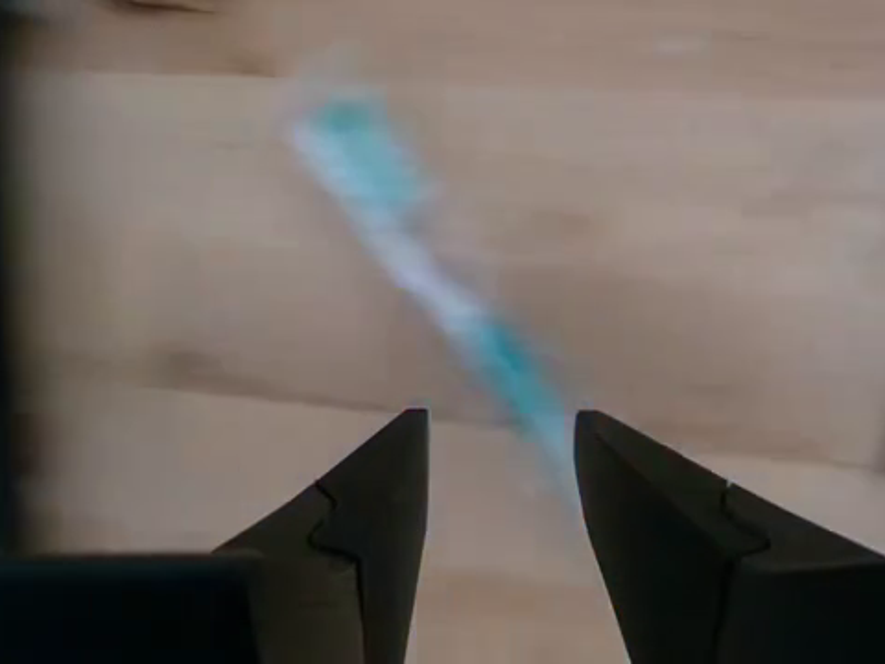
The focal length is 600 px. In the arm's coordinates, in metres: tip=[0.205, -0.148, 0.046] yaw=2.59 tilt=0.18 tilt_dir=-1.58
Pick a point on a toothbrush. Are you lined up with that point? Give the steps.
Toothbrush: at (437, 303)
Going straight down, the gripper lands at: (508, 364)
Offset right in the picture ≈ -0.020 m
Offset up in the picture ≈ 0.018 m
Picture right, in the arm's axes = (cos(yaw), sin(yaw)) = (cos(2.59), sin(2.59)) = (-0.852, 0.524)
Picture up, in the arm's axes = (-sin(yaw), cos(yaw)) = (-0.524, -0.852)
Move = offset right · picture right + offset up · picture up = -0.020 · (-0.852, 0.524) + 0.018 · (-0.524, -0.852) = (0.008, -0.026) m
Goal = tip + move = (0.205, -0.148) + (0.008, -0.026) = (0.213, -0.174) m
Distance to move = √(0.008² + (-0.026)²) = 0.027 m
Lined up (within 0.02 m)? 0.027 ≥ 0.02, so no
